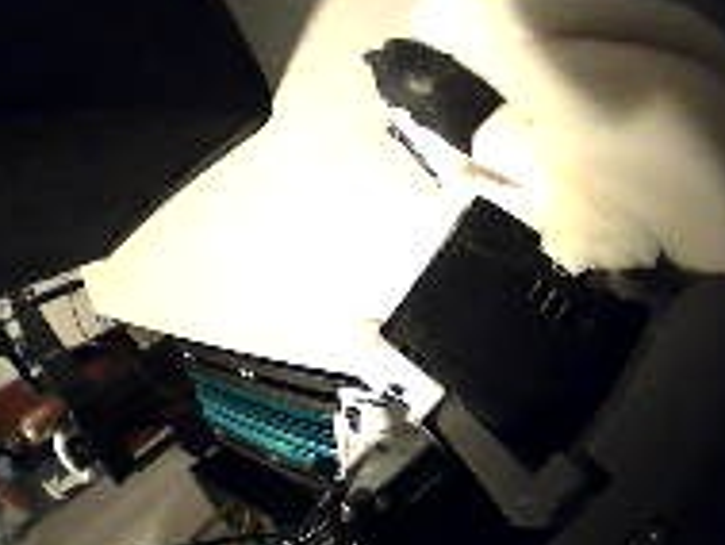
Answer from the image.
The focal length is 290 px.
Question: The surface at (212, 117) nearer to the lens than the surface at (278, 447)? (yes/no)
Answer: Yes

Question: The surface at (293, 239) nearer to the lens than the surface at (343, 40)? (yes/no)
Answer: No

Question: The surface at (262, 285) nearer to the lens than the surface at (109, 251)? (yes/no)
Answer: Yes

Question: Please determine how far apart the surface at (109, 251) and the surface at (105, 389) are.
Answer: ~23.9 in

Question: In this picture, how far from the camera is the surface at (105, 389)?
Answer: ~20.3 in

Question: Measure the straight-line distance from the surface at (262, 285) to the surface at (212, 117).
Answer: ~4.1 in

Question: What is the distance between the surface at (293, 239) and the surface at (278, 447), measured point to point?
Answer: ~11.0 in

